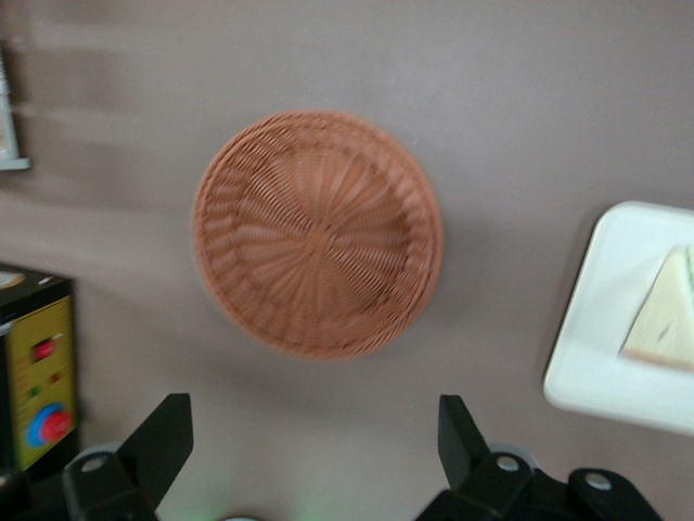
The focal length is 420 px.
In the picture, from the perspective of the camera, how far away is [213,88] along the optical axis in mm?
505

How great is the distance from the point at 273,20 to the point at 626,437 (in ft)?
2.245

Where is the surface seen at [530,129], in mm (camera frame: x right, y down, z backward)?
(203, -153, -469)

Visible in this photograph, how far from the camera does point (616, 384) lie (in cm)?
53.2

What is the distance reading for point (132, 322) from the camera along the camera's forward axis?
2.009 ft

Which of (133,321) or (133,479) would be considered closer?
(133,479)

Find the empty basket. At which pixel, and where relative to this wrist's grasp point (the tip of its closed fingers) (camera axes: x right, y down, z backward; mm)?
(317,233), offset (-29, -92, -360)

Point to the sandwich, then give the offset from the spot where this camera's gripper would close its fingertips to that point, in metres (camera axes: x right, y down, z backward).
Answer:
[664,320], offset (0.390, 0.013, -0.339)

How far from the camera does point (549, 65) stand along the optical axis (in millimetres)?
450

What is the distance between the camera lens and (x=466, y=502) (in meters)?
0.085

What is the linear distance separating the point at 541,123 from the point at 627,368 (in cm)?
32.3

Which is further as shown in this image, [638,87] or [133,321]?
[133,321]

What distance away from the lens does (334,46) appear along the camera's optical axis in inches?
18.66

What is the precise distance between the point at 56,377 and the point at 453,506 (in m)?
0.685

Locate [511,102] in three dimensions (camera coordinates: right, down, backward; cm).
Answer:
(17.9, -18.1, -46.4)

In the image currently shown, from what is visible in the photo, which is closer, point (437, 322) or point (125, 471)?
point (125, 471)

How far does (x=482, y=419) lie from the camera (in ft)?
1.889

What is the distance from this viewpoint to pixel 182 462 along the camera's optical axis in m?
0.138

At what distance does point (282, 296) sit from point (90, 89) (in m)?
0.356
